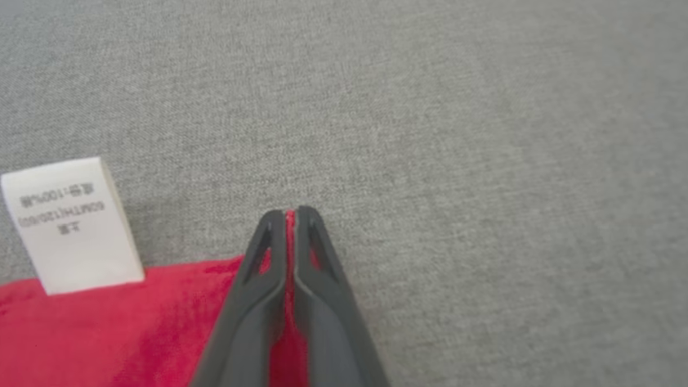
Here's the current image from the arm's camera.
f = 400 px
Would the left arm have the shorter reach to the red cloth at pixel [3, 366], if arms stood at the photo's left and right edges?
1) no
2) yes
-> 2)
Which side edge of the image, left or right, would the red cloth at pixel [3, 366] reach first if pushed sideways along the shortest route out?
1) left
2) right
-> 1)
